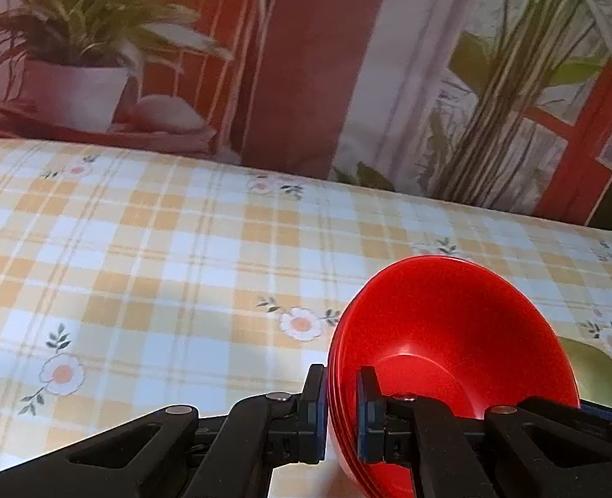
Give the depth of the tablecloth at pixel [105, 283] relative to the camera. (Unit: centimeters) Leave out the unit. 31.1
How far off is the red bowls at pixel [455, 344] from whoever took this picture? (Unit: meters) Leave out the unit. 0.196
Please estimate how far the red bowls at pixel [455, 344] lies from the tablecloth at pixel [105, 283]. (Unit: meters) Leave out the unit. 0.244
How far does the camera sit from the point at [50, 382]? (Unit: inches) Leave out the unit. 9.6
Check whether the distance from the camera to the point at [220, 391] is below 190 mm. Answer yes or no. no
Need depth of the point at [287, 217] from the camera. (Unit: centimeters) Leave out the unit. 41.2
